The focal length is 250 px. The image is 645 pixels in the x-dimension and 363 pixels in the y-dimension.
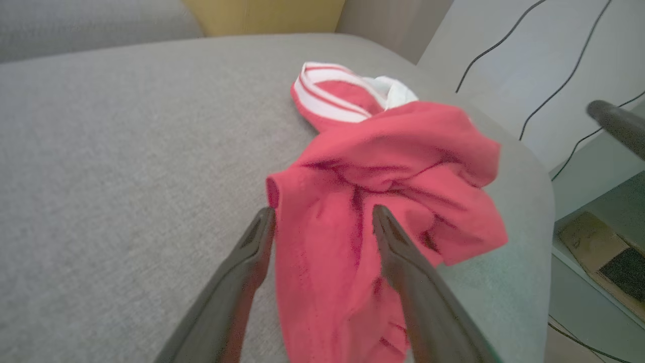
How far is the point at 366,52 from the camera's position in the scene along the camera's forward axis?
0.46m

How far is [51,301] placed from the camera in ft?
0.32

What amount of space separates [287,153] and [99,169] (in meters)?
0.12

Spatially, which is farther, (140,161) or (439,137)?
(140,161)

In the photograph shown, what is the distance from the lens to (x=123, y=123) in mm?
174

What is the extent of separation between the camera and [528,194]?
311mm

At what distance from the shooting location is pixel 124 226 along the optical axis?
12.8cm

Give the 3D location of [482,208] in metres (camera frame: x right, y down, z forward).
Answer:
(0.085, 0.009, 0.129)

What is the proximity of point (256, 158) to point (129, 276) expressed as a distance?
0.11m

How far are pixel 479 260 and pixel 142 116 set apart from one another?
0.30 m

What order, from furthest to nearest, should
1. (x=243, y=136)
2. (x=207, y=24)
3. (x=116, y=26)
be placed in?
(x=207, y=24) > (x=116, y=26) > (x=243, y=136)

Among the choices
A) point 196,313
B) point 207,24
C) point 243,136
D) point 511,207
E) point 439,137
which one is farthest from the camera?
point 207,24

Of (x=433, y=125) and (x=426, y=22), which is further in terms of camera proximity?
(x=426, y=22)

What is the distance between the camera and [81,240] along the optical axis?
11.7 centimetres

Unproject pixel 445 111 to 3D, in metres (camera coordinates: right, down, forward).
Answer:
(0.069, -0.045, 0.136)

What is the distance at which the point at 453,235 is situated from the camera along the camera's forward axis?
0.14 m

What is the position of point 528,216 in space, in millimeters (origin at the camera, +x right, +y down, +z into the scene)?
(241, 29, 280)

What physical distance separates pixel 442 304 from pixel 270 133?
188 mm

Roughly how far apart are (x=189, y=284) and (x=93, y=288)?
40mm

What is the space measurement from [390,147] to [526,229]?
24.2 cm

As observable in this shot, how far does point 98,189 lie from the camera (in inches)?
5.33

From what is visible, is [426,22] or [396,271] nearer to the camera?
[396,271]

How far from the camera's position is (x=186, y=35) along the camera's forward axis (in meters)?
0.45
